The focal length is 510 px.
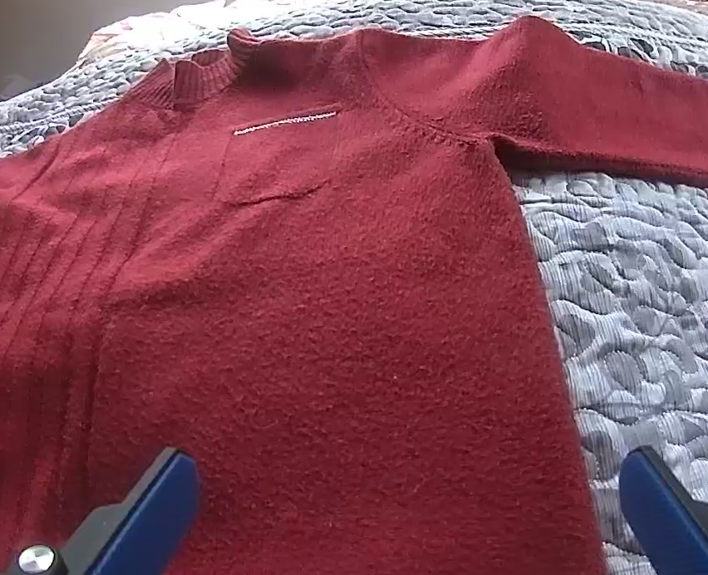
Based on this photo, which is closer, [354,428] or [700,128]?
[354,428]

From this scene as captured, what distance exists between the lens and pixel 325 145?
355 millimetres

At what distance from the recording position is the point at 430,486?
198 mm

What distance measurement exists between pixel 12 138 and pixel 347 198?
47.3 cm

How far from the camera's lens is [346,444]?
0.706 feet

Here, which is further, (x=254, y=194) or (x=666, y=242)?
(x=254, y=194)

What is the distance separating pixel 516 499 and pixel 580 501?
0.027 m

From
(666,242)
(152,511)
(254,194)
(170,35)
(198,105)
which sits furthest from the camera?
(170,35)

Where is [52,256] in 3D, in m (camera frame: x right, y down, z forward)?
(-0.222, -0.025, 0.329)

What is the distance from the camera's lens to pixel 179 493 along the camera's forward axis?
10.4 centimetres

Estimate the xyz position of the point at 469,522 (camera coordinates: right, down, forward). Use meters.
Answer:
(0.045, 0.094, 0.185)

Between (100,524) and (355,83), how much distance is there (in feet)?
1.244

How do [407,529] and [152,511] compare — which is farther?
[407,529]

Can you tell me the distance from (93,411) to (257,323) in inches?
4.05

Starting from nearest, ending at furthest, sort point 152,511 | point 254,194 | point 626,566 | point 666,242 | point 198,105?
point 152,511 < point 626,566 < point 666,242 < point 254,194 < point 198,105

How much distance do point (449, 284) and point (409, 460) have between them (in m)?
0.095

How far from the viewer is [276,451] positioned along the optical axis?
0.716 ft

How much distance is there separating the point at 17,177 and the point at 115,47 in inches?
40.76

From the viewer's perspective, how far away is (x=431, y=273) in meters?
0.264

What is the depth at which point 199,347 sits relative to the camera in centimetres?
25.7

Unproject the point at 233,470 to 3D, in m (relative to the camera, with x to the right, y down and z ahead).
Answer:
(-0.055, 0.081, 0.215)

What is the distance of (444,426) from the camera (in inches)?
8.39

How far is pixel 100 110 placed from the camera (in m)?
0.485
